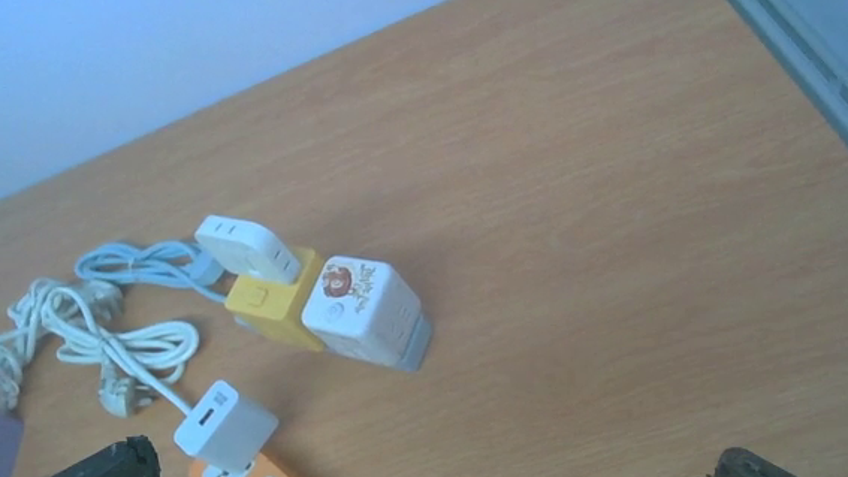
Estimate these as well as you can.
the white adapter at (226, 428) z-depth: 0.393 m
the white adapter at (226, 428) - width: 0.055 m
